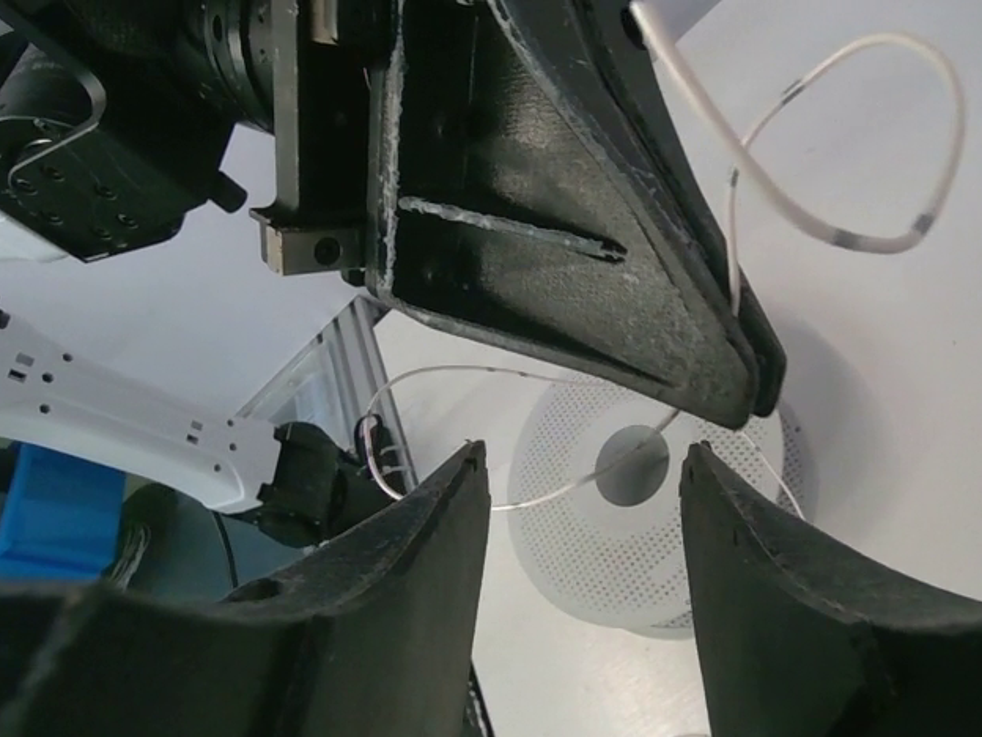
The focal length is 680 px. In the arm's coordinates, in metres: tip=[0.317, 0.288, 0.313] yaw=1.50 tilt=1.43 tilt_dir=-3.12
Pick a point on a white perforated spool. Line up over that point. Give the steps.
White perforated spool: at (598, 550)
Going straight down, the gripper lands at: (892, 629)
Offset right in the picture ≈ -0.149 m
Offset up in the picture ≈ 0.052 m
Picture right, in the arm's axes = (cos(yaw), sin(yaw)) = (cos(1.50), sin(1.50)) = (0.071, 0.997)
Picture up, in the arm's axes = (-sin(yaw), cos(yaw)) = (-0.997, 0.071)
Move = offset right * picture right + offset up * picture up = -0.149 * (0.071, 0.997) + 0.052 * (-0.997, 0.071) = (-0.062, -0.145) m
Goal = tip + move = (0.317, 0.288) + (-0.062, -0.145) = (0.255, 0.143) m
Length of the move = sqrt((-0.062)^2 + (-0.145)^2) = 0.158 m
Lined up before moving (within 0.02 m)? 0.158 >= 0.02, so no
